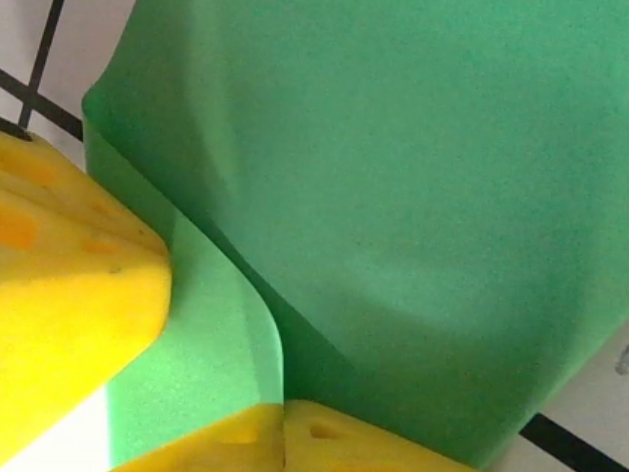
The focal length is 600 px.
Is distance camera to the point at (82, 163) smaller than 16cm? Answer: yes
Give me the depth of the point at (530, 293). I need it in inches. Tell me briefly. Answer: From the viewpoint of this photo, the point at (530, 293) is 3.1in away.
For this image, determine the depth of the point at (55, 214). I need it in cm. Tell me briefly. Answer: In camera coordinates, the point at (55, 214) has a depth of 8.5cm.
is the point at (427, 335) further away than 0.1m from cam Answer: no
